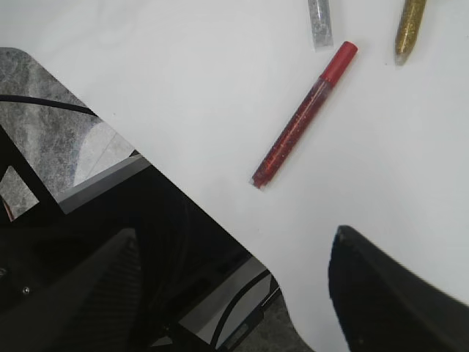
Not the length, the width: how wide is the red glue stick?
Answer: 1.4 centimeters
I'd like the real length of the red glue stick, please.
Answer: 13.1 centimeters
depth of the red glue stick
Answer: 27.8 centimeters
